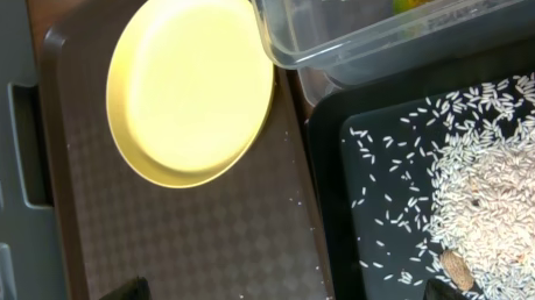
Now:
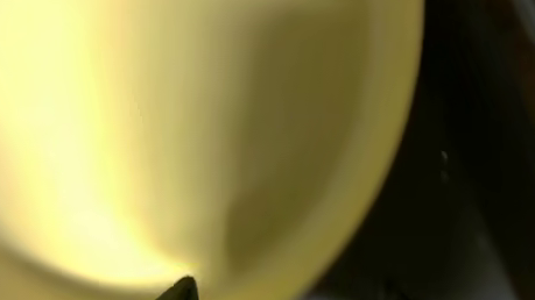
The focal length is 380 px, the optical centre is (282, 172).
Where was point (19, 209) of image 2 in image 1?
[149, 138]
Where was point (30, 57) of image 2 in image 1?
[164, 83]
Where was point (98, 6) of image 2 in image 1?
[191, 68]
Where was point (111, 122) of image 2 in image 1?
[188, 109]
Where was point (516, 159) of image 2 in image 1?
[306, 135]
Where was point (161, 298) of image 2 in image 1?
on the gripper
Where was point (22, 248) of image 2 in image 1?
[148, 152]
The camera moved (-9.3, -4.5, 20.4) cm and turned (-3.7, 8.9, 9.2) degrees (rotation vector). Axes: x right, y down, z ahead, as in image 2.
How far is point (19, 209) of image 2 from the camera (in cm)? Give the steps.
Match in image 1: (149, 138)
Lens distortion: small
Without the rotation = (149, 138) rotated by (3.7, -8.9, -9.2) degrees = (71, 138)
Disparity in y = 138 − 209 = -71 px
Pixels from centre = 138 − 172 = -34 px
Depth = (focal length × move down − pixels from centre × move ahead) ÷ disparity = (380 × (-4.5) − (-34) × 20.4) ÷ (-71) = (-1710 − (-693.6)) ÷ (-71) = -1016.4 ÷ (-71) = 14.3 cm
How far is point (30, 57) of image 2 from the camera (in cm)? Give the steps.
Match in image 1: (164, 83)
Lens distortion: small
Without the rotation = (164, 83) rotated by (3.7, -8.9, -9.2) degrees = (77, 77)
Disparity in x = 77 − 30 = 47 px
Pixels from centre = 77 − 282 = -205 px
Depth = (focal length × move right − pixels from centre × move ahead) ÷ disparity = (380 × (-9.3) − (-205) × 20.4) ÷ 47 = (-3534 − (-4182)) ÷ 47 = 648 ÷ 47 = 13.8 cm
